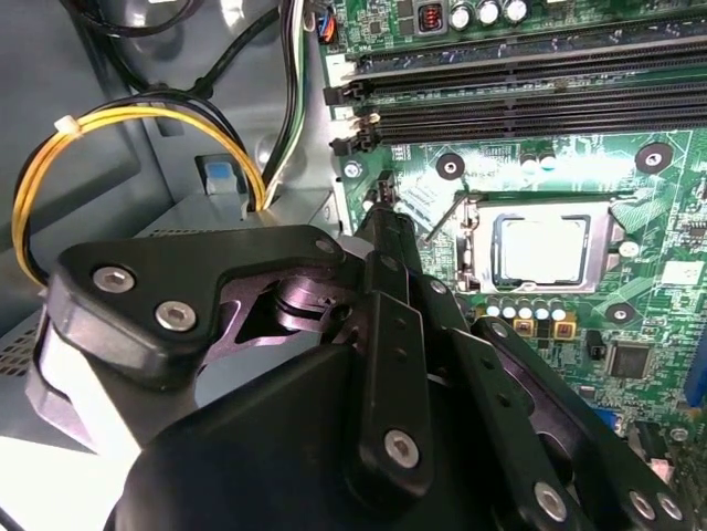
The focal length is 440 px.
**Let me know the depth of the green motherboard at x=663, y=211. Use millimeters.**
The range from the camera to the green motherboard at x=663, y=211 is 173 mm.

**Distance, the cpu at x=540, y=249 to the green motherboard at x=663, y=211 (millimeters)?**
In the real scene, the cpu at x=540, y=249 and the green motherboard at x=663, y=211 are separated by 48 mm, point to point.

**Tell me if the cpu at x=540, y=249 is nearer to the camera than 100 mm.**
no

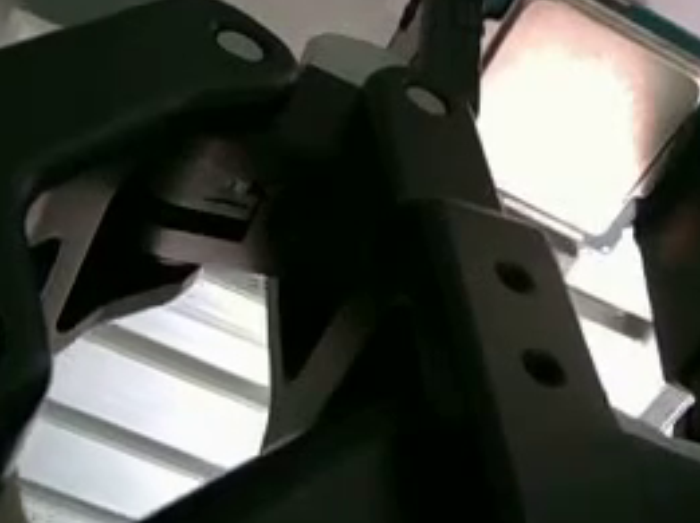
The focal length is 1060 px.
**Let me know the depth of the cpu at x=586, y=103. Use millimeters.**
The range from the camera to the cpu at x=586, y=103 is 144 mm.

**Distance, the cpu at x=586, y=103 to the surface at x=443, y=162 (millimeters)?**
In the real scene, the cpu at x=586, y=103 and the surface at x=443, y=162 are separated by 49 mm, point to point.

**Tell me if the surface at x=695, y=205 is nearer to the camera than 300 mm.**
yes

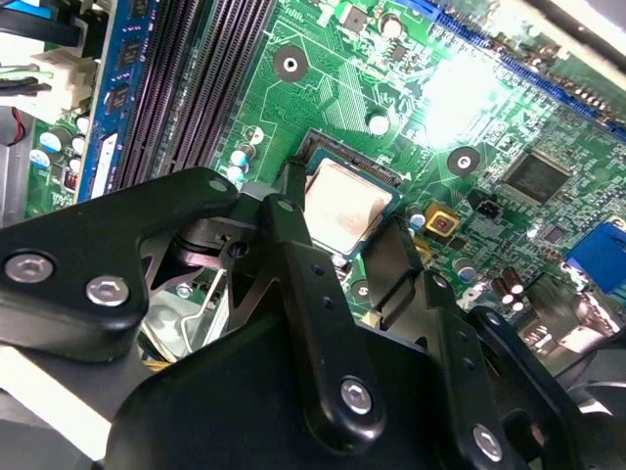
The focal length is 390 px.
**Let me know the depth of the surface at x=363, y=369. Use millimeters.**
The range from the camera to the surface at x=363, y=369 is 68 mm.

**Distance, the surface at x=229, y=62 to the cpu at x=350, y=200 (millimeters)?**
In the real scene, the surface at x=229, y=62 and the cpu at x=350, y=200 are separated by 65 mm, point to point.

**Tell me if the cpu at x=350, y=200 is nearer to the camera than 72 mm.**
no

